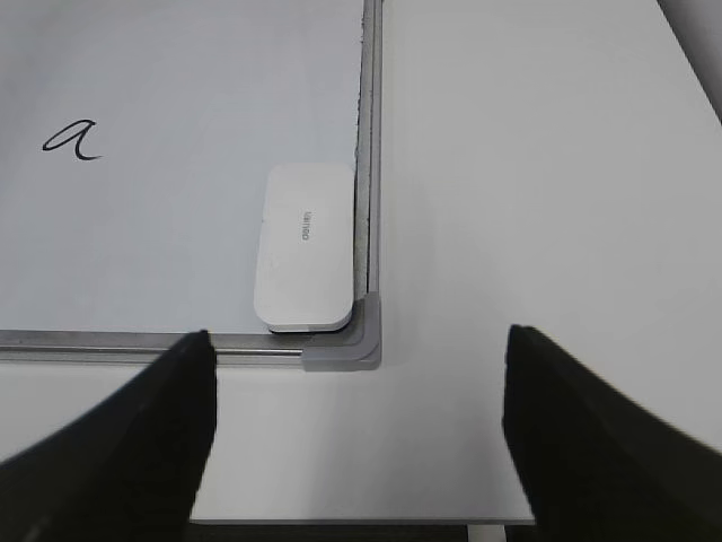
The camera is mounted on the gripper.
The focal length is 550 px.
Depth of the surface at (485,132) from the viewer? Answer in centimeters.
about 44.0 cm

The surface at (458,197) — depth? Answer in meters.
about 0.402 m

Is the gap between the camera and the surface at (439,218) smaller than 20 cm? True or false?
false

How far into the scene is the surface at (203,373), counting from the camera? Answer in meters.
about 0.110 m

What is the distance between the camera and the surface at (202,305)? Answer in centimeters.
about 35.0 cm

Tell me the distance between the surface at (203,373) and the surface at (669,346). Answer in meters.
about 0.304 m

